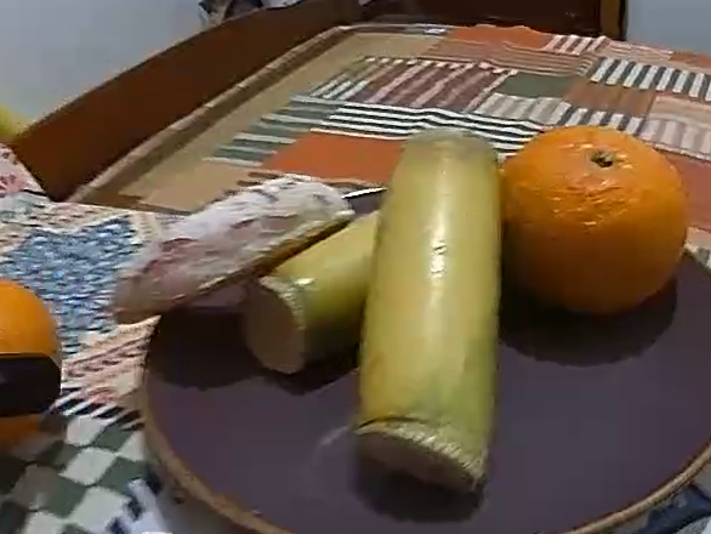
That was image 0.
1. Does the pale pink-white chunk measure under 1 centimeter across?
No
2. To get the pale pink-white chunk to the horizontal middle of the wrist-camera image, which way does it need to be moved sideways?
right
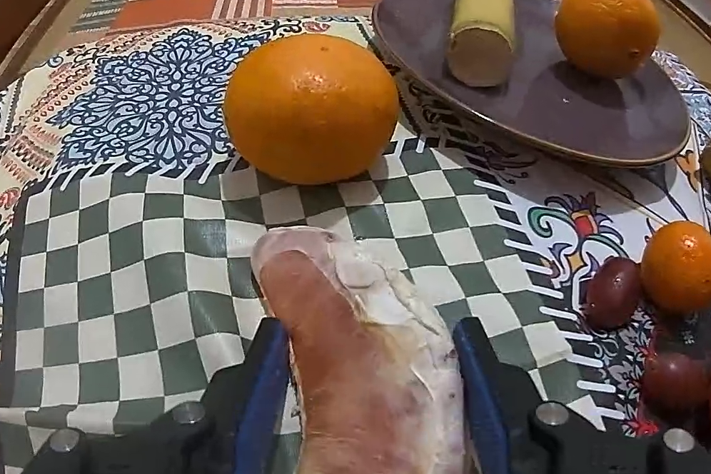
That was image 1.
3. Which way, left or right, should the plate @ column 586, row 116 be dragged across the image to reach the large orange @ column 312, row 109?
left
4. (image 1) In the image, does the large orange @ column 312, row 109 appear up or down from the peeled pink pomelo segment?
up
